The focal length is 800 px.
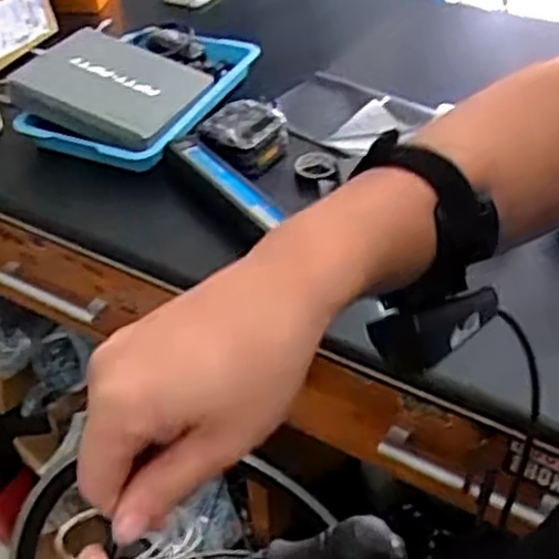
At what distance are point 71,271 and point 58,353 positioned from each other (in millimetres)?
414

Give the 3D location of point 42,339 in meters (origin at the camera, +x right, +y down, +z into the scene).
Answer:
(-0.412, 0.104, 1.388)

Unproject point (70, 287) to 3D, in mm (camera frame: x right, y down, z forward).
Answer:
(-277, 10, 1052)

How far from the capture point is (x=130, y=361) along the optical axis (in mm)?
322

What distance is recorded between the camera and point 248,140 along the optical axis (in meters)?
0.993

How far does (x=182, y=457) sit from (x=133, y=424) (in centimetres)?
2.5

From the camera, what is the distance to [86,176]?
3.279 ft

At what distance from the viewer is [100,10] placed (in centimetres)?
147.3

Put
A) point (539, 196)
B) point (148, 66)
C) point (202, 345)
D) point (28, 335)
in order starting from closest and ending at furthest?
point (202, 345) < point (539, 196) < point (148, 66) < point (28, 335)

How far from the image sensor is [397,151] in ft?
1.256

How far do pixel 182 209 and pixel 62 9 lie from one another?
67.8 centimetres

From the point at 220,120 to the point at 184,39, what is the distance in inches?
10.46

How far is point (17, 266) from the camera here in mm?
1084

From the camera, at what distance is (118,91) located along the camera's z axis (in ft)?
3.379

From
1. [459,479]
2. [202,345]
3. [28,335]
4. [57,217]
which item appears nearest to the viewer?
[202,345]

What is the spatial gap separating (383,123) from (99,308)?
1.421ft

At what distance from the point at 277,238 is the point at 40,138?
0.766m

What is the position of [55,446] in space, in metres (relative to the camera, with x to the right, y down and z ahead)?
(-0.379, 0.283, 1.364)

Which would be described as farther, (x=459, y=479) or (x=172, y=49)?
(x=172, y=49)

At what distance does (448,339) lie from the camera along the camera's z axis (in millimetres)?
402

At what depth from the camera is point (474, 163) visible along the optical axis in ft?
1.258

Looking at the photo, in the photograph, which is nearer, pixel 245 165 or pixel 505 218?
pixel 505 218

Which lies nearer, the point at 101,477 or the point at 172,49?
the point at 101,477
